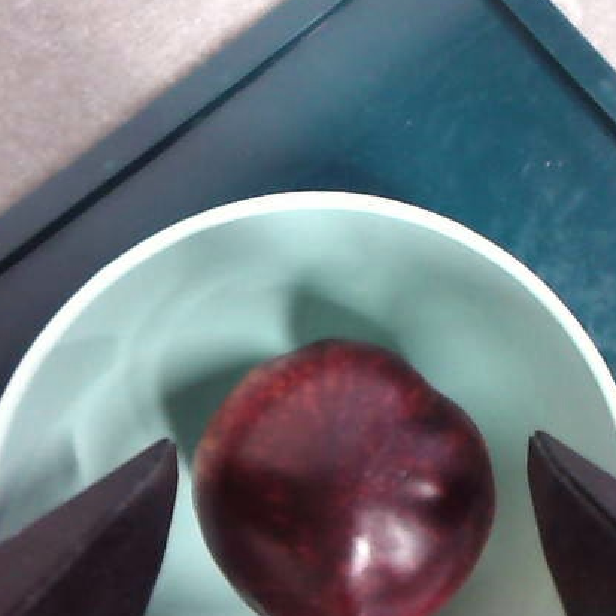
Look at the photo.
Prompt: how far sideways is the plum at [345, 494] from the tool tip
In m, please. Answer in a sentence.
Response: My estimate is 0.003 metres to the left.

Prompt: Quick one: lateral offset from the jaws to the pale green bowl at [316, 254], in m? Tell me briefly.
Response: Should be 0.010 metres to the left.

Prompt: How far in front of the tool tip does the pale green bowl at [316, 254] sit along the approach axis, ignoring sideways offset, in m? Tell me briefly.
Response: 0.041 metres in the pointing direction.

